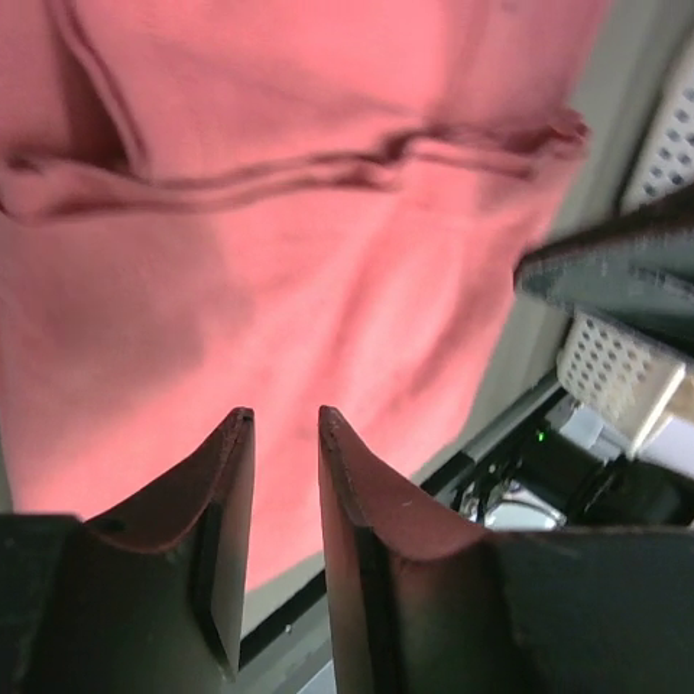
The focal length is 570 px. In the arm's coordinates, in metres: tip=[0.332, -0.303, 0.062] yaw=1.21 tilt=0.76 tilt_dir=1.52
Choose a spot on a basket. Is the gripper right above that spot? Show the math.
Basket: at (693, 123)
Where the gripper would land: (216, 366)
Gap right in the picture ~ 0.321 m
Gap up in the picture ~ 0.009 m
Picture right, in the arm's axes = (cos(yaw), sin(yaw)) = (cos(1.21), sin(1.21)) = (0.353, 0.936)
Picture up, in the arm's axes = (-sin(yaw), cos(yaw)) = (-0.936, 0.353)
Move = gap right * picture right + gap up * picture up = 0.321 * (0.353, 0.936) + 0.009 * (-0.936, 0.353) = (0.105, 0.304) m
New position = tip + move = (0.332, -0.303) + (0.105, 0.304) = (0.437, 0.001) m
Distance to move = sqrt(0.105**2 + 0.304**2) = 0.322 m
Lined up (within 0.02 m)? 0.322 >= 0.02, so no
